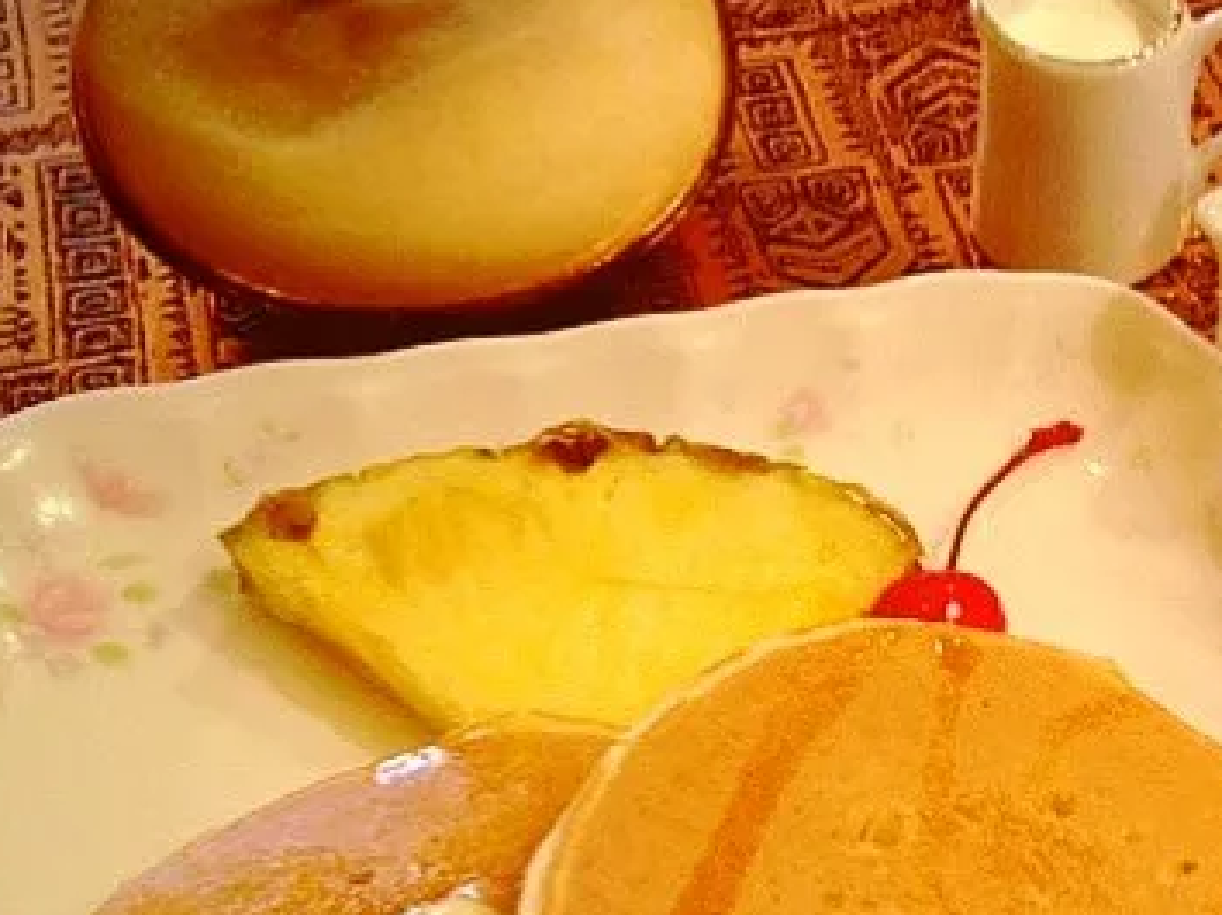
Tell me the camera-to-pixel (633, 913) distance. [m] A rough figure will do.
0.41 metres
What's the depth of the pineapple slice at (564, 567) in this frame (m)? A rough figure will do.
0.47 metres
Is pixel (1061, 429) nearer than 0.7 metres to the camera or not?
yes
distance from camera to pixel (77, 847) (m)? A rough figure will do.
0.45 metres
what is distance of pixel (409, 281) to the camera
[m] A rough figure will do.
0.49 metres
